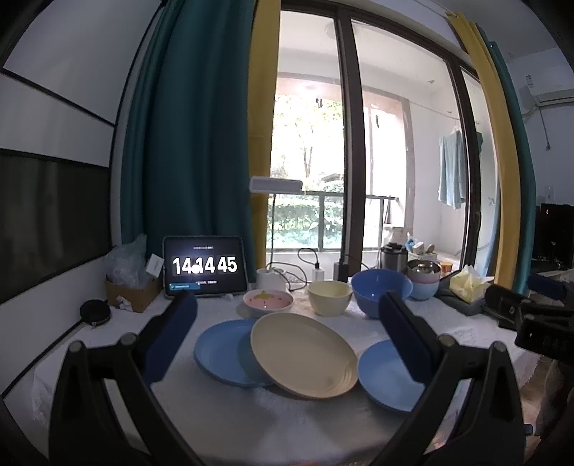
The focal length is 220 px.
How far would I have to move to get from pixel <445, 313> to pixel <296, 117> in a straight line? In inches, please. They're about 86 inches apart.
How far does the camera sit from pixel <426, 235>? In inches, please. The depth is 93 inches.
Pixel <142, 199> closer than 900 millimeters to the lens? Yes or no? yes
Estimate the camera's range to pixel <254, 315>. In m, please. Roughly 0.45 meters from the viewpoint.
